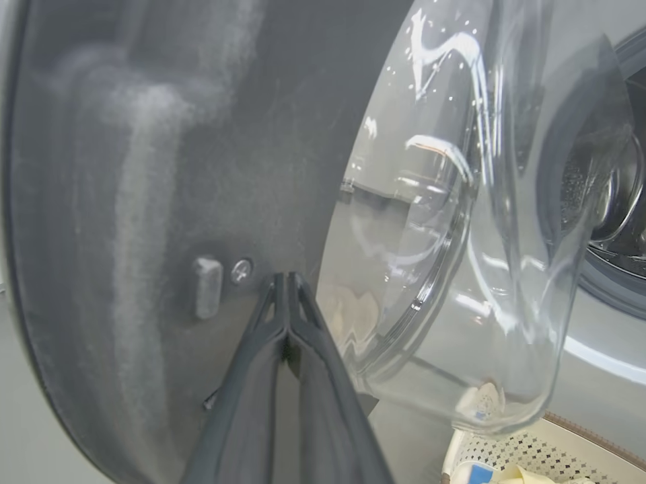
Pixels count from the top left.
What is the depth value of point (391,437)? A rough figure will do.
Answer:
around 57 centimeters
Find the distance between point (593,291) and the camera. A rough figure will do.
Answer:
around 43 centimeters
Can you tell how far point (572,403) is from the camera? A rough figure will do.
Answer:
around 48 centimeters
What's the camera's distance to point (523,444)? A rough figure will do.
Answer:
around 50 centimeters
